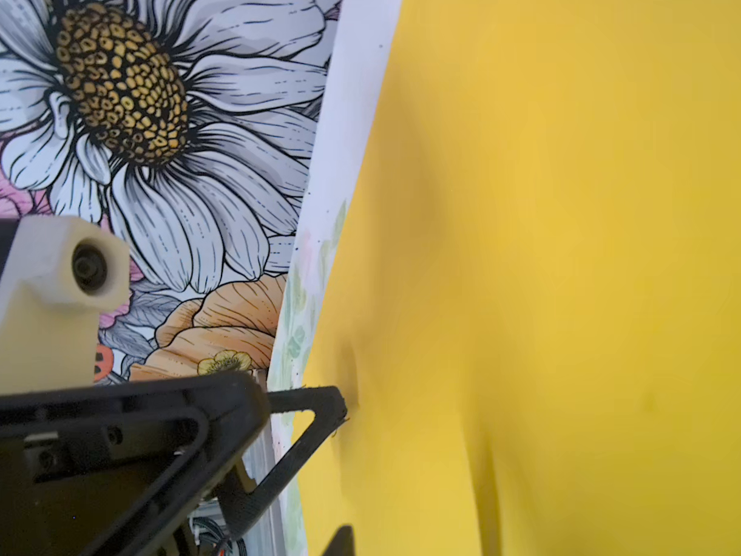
Prompt: Please report the left/right offset of the yellow sheet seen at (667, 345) from the gripper. I need it in mm. A rough figure will do.
Response: 39 right

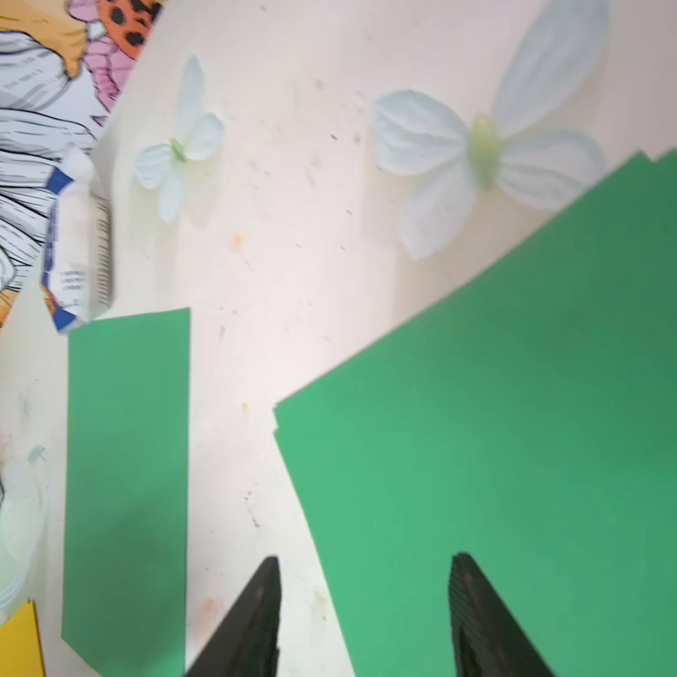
Prompt: Please report the left/right offset of the green sheet seen at (124, 537) from the gripper. I need it in mm. A rough figure will do.
Response: 212 left

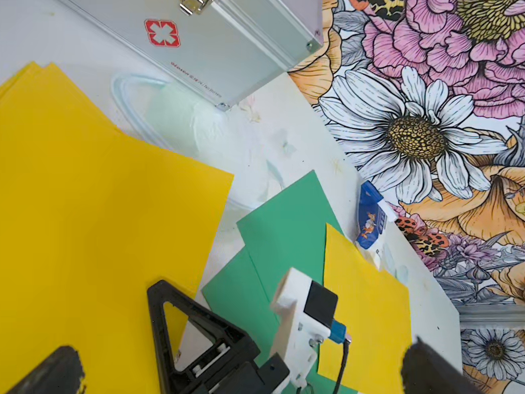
Prompt: Please report the left/right offset of the green paper seen at (281, 231) from the gripper. I need it in mm. A rough figure will do.
Response: 48 right

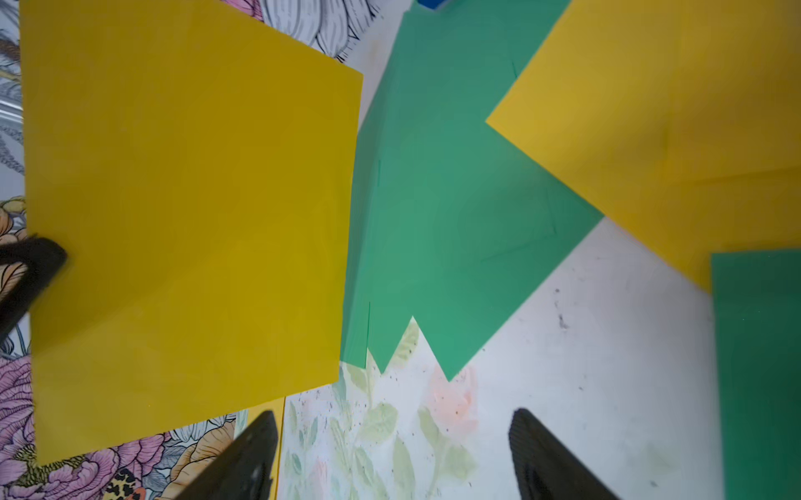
Prompt: Please report the left/right offset of the yellow sheet seen at (190, 118) from the gripper. I need it in mm. A rough figure will do.
Response: 146 left

